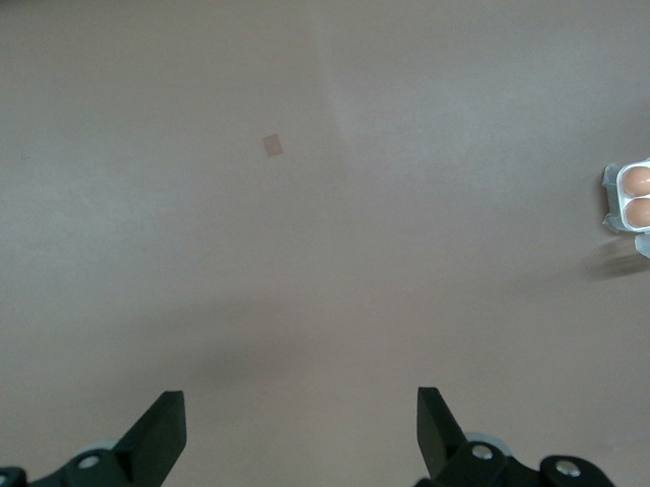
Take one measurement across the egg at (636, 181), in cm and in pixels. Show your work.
Physical size ≈ 4.1 cm
Edge pixels: (636, 166), (636, 196)
Size in pixels = 196 − 166 = 30 px
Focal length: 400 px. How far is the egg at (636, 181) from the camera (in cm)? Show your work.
Distance = focal length × physical size / size in pixels = 400 × 4.1 / 30 = 54.7 cm
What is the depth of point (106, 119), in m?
0.580
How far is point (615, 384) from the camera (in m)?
0.617
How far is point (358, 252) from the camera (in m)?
0.599
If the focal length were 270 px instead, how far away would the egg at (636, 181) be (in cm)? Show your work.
Distance = focal length × physical size / size in pixels = 270 × 4.1 / 30 = 36.9 cm
